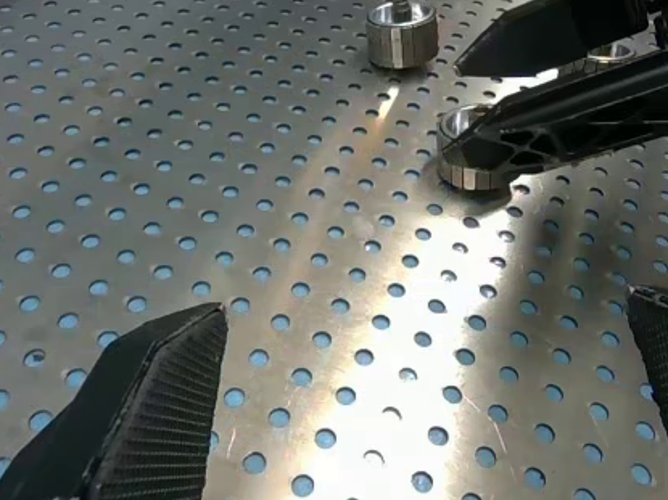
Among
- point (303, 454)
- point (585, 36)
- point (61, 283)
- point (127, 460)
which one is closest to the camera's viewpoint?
point (127, 460)

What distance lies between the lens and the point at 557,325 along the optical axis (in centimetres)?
21.5

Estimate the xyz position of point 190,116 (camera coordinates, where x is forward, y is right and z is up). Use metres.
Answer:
(0.264, -0.059, 0.056)

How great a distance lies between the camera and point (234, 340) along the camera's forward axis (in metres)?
0.20

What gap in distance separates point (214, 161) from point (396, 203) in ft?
0.24

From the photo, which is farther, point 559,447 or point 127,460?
point 559,447

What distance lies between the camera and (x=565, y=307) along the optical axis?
22.1 centimetres

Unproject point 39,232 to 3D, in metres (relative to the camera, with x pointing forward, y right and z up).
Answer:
(0.221, -0.101, 0.006)

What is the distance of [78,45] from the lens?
0.29 m

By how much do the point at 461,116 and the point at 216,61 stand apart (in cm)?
11.4

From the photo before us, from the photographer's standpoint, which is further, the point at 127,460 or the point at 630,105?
the point at 630,105

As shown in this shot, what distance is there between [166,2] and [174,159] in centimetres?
11.4

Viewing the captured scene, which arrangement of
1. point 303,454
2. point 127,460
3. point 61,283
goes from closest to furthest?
point 127,460 → point 303,454 → point 61,283

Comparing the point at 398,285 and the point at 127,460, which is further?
the point at 398,285

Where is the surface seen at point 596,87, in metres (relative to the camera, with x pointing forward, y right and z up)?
(0.195, 0.083, 0.052)

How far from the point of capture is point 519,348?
208 mm

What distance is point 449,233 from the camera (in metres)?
0.24

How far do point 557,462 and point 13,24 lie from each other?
0.952 ft

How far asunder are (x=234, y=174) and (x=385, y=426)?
0.11 metres

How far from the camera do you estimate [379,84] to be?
0.30 meters

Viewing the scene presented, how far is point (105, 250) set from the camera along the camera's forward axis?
0.715 ft

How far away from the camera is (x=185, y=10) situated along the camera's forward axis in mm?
314

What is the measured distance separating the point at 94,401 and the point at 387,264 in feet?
0.52
